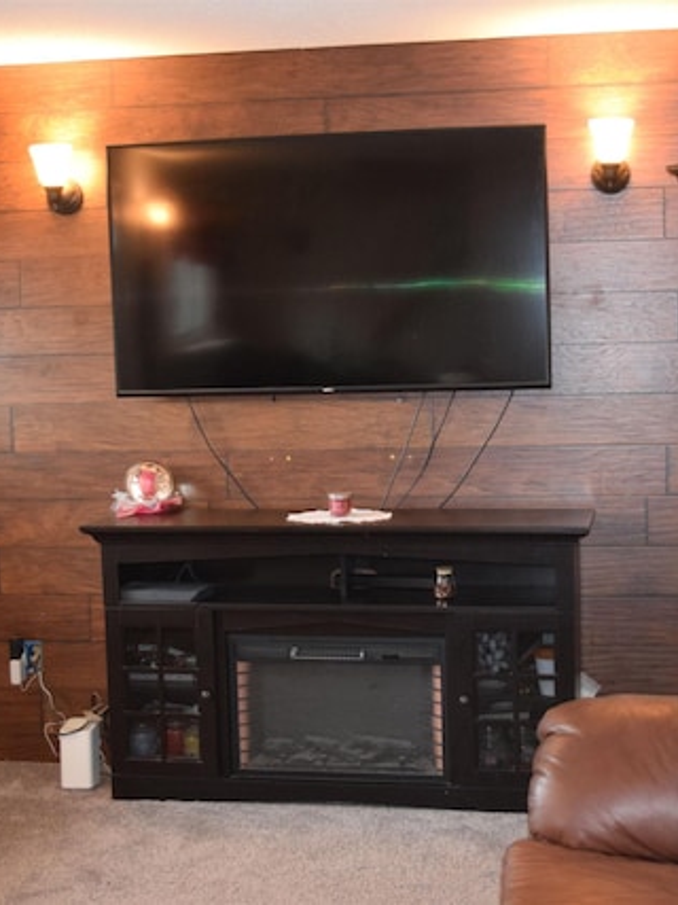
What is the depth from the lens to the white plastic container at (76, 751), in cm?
452.0
